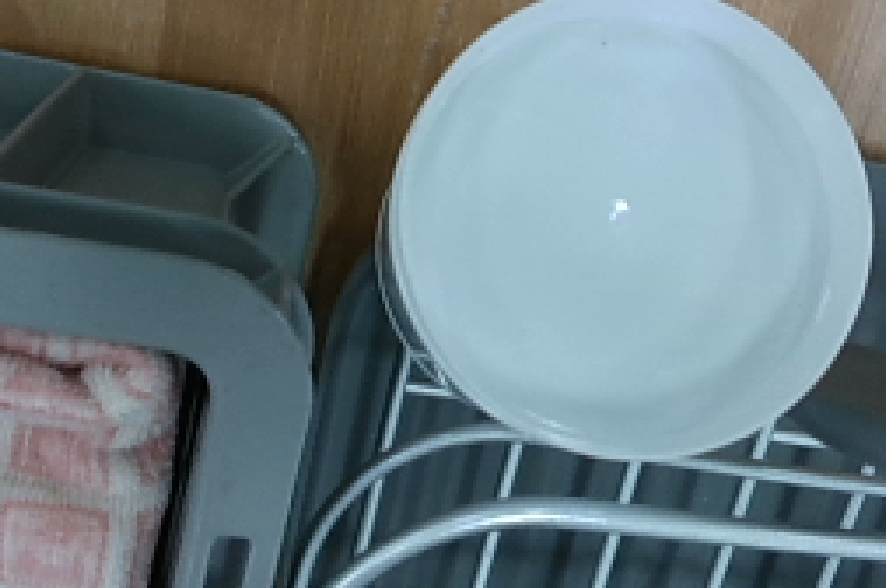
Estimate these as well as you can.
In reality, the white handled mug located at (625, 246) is 7 centimetres wide.
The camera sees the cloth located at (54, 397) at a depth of 16 centimetres.
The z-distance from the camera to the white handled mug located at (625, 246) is 15 centimetres.
